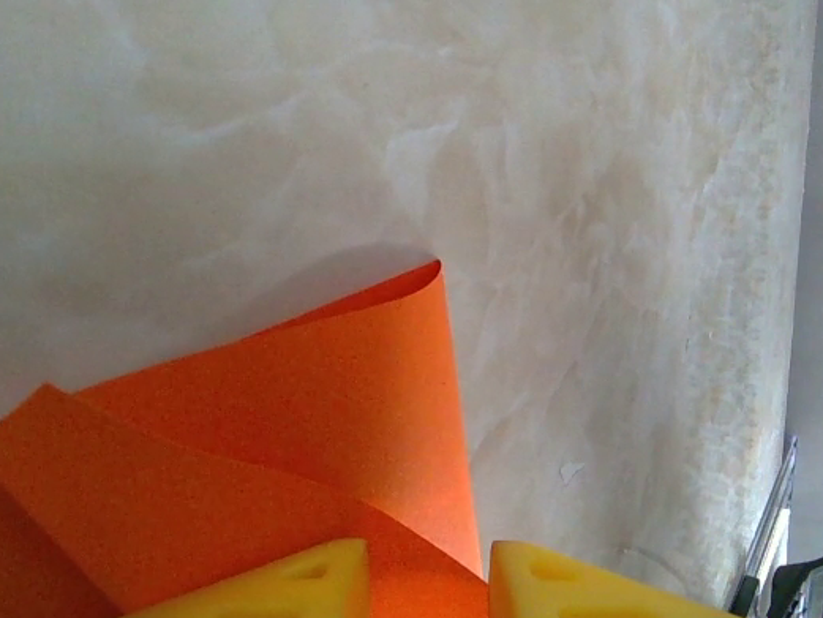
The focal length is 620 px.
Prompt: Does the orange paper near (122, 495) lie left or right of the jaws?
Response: Left.

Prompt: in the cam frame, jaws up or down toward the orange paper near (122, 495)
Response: Up.

